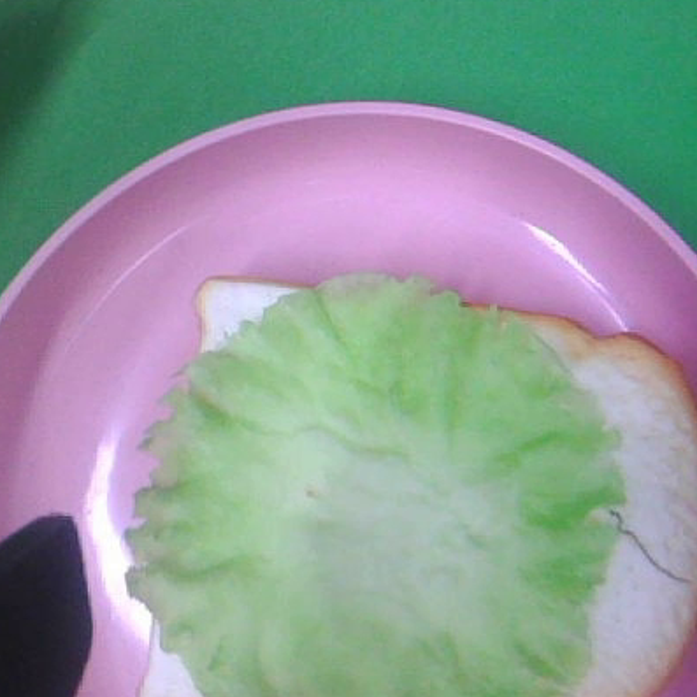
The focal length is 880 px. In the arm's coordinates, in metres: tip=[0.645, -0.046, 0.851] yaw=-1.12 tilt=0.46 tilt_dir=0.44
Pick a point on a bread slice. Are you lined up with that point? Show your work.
Bread slice: at (645, 604)
Where the gripper would land: (390, 500)
Offset right in the picture ≈ 0.061 m
Offset up in the picture ≈ -0.024 m
Picture right, in the arm's axes = (cos(yaw), sin(yaw)) = (cos(-1.12), sin(-1.12)) = (0.436, -0.900)
Picture up, in the arm's axes = (-sin(yaw), cos(yaw)) = (0.900, 0.436)
Move = offset right × picture right + offset up × picture up = 0.061 × (0.436, -0.900) + (-0.024) × (0.900, 0.436) = (0.005, -0.065) m
Target = tip + move = (0.645, -0.046) + (0.005, -0.065) = (0.650, -0.111) m
Length of the move = √(0.005² + (-0.065)²) = 0.065 m
Lined up (within 0.02 m)? 0.065 ≥ 0.02, so no
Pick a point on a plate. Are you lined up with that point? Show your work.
Plate: at (306, 192)
Where the gripper would land: (390, 500)
Offset right in the picture ≈ -0.023 m
Offset up in the picture ≈ 0.082 m
Picture right, in the arm's axes = (cos(yaw), sin(yaw)) = (cos(-1.12), sin(-1.12)) = (0.436, -0.900)
Picture up, in the arm's axes = (-sin(yaw), cos(yaw)) = (0.900, 0.436)
Move = offset right × picture right + offset up × picture up = -0.023 × (0.436, -0.900) + 0.082 × (0.900, 0.436) = (0.064, 0.056) m
Target = tip + move = (0.645, -0.046) + (0.064, 0.056) = (0.709, 0.010) m
Length of the move = √(0.064² + 0.056²) = 0.085 m
Lined up (within 0.02 m)? 0.085 ≥ 0.02, so no
